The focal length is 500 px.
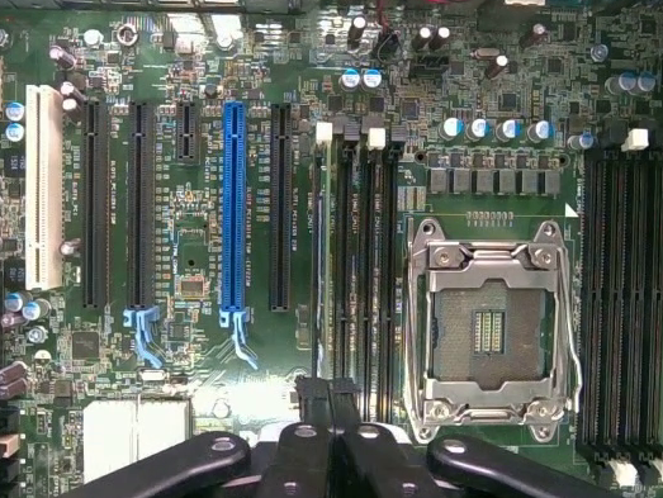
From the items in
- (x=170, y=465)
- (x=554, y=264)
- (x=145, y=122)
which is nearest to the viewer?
(x=170, y=465)

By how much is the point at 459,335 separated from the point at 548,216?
69mm

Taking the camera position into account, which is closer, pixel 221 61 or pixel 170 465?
pixel 170 465

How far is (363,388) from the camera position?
228 mm

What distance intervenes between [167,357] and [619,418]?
0.211 m

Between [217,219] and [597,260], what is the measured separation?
0.572ft

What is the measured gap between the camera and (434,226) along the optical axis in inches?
9.02

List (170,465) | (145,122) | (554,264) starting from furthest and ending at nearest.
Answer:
(554,264)
(145,122)
(170,465)

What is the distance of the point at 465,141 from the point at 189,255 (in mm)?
135

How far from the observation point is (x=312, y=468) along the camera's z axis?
9.3 cm

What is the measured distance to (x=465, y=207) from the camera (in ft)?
0.756

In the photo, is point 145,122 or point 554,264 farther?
point 554,264

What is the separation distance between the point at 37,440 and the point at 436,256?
0.649ft

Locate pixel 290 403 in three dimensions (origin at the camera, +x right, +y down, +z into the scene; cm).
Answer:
(-1.9, 7.0, 22.7)

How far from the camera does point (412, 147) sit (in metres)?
0.227

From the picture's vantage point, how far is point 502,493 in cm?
9.3

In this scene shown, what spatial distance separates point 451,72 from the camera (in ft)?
0.747

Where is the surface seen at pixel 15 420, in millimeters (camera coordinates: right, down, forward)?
(-141, 77, 216)

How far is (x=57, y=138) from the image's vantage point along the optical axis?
0.208 meters

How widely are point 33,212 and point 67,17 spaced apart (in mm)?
88

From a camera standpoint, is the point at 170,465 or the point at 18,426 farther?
the point at 18,426

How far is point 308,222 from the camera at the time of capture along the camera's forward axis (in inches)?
8.86

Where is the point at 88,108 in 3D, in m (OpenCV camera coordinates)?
(-0.104, -0.060, 0.205)
